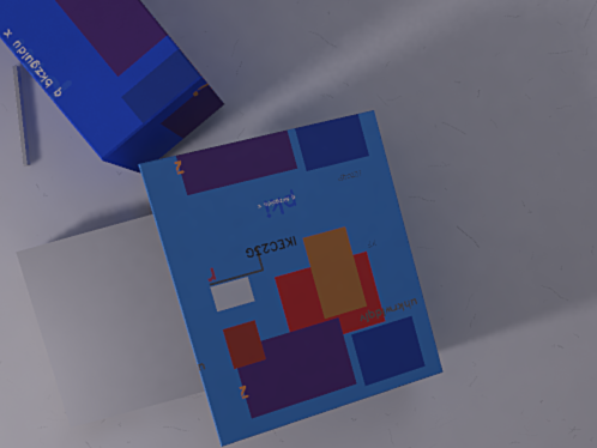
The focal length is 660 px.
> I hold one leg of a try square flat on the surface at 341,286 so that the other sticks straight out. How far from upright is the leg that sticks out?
14 deg
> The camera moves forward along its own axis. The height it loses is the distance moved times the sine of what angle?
87 deg
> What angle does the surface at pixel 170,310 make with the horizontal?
0 deg
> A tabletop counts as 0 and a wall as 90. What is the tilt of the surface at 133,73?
0 deg
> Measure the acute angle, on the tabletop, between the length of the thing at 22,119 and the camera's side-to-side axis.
86 deg
